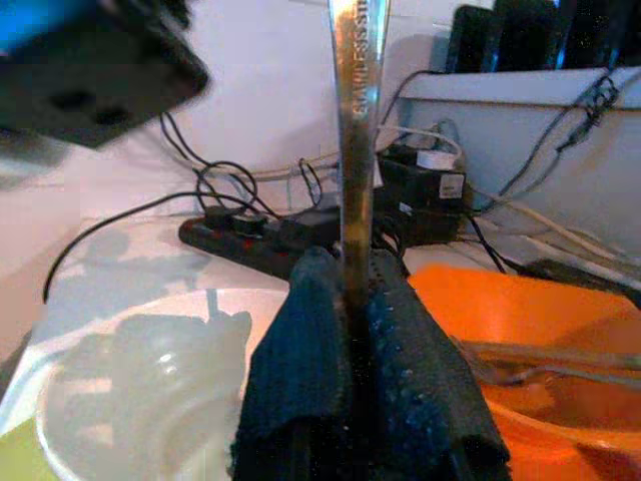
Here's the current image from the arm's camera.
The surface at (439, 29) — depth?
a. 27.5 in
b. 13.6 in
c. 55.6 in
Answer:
a.
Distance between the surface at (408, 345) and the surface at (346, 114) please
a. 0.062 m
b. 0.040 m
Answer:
b.
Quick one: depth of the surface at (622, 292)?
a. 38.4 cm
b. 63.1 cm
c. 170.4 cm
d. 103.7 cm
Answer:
a.
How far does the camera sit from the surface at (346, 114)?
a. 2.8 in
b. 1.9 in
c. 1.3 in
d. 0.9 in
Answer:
a.
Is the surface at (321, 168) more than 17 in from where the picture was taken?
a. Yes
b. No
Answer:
a.
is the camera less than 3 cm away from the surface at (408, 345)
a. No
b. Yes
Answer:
a.
